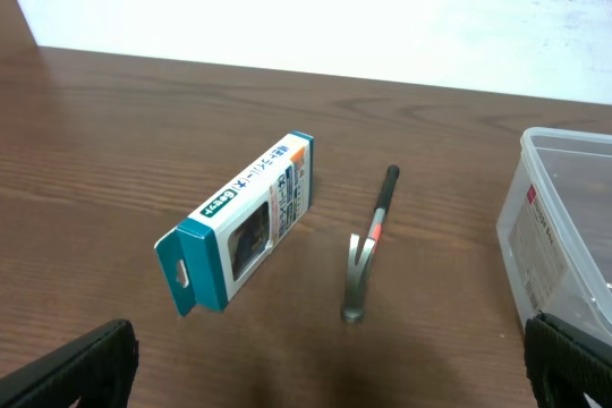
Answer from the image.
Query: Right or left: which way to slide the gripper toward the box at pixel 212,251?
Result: left
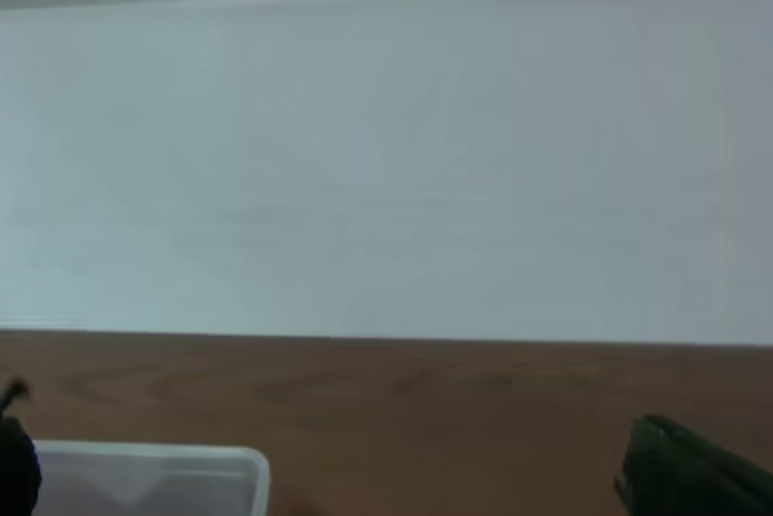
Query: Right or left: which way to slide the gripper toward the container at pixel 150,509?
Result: left
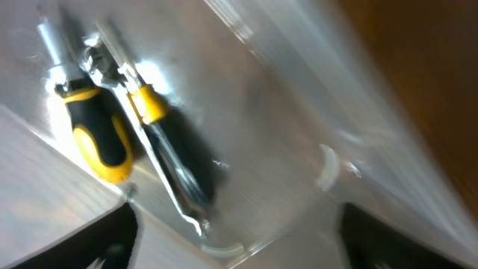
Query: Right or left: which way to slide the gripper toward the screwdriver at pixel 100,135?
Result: left
